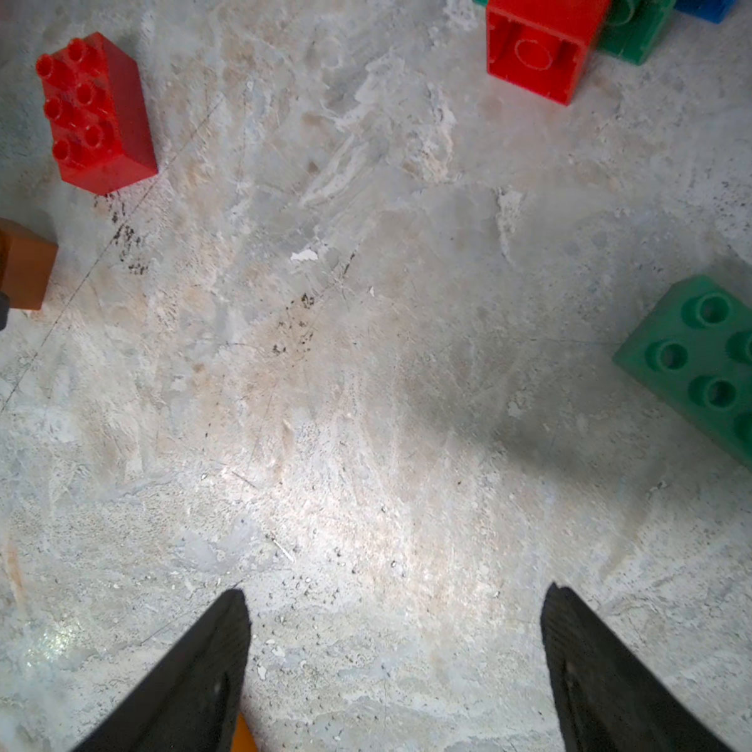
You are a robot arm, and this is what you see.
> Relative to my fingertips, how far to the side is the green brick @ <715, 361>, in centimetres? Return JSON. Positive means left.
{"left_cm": -9.9}
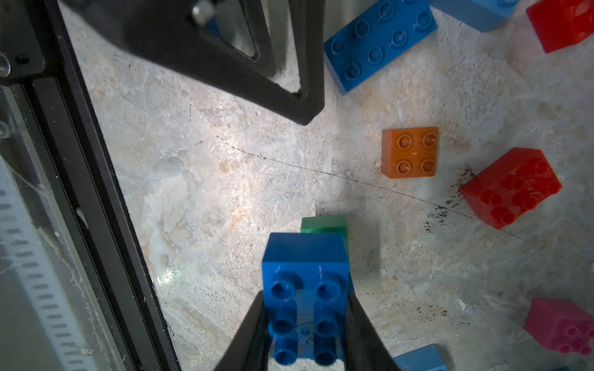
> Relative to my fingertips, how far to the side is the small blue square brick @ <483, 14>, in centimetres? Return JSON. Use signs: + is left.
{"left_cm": -11.1}
